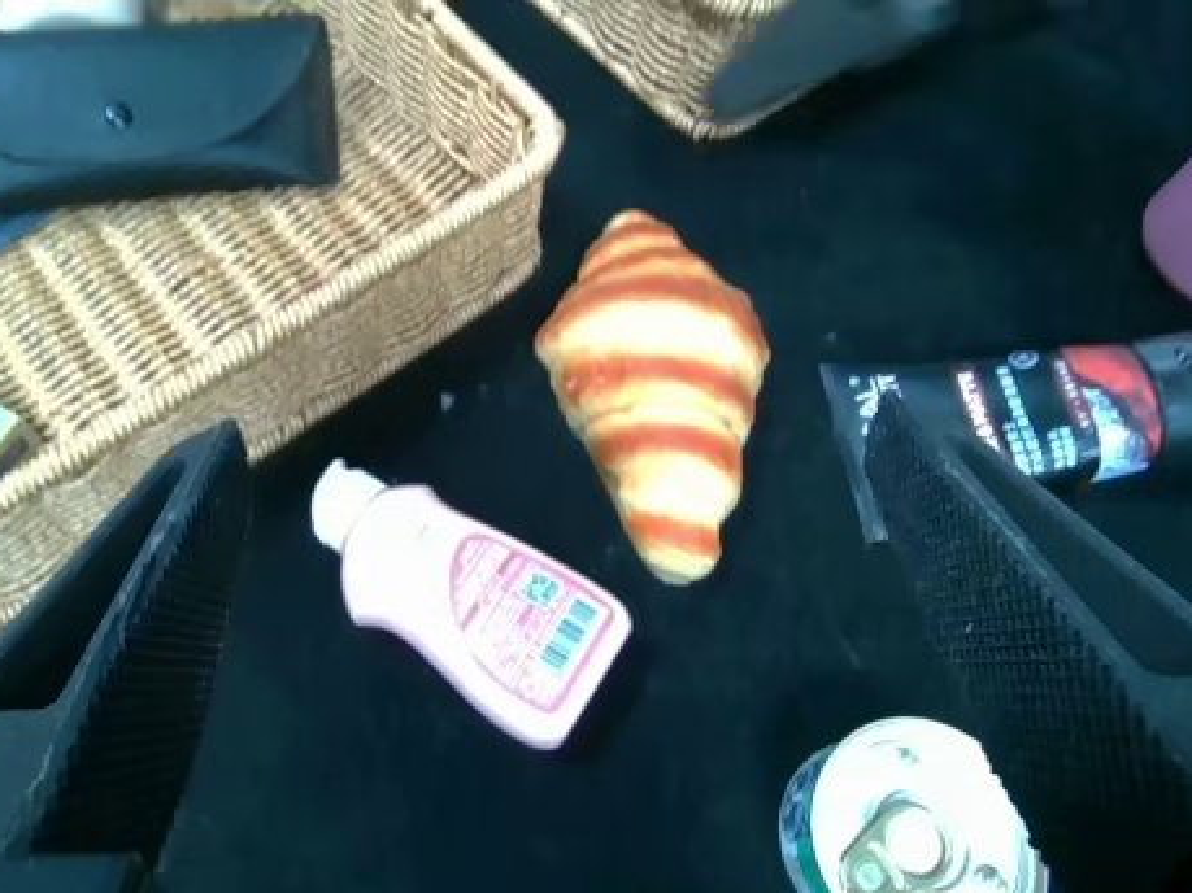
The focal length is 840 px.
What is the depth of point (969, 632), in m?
0.098
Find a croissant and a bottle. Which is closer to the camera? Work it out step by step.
Croissant: pixel (653, 351), depth ~ 29.0 cm
Bottle: pixel (510, 621), depth ~ 26.1 cm
Compare the depths: 26.1 < 29.0
Closer: bottle
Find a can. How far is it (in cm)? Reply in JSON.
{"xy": [902, 829], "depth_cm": 23.7}
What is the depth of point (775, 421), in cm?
32.9
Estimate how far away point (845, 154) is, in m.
0.392
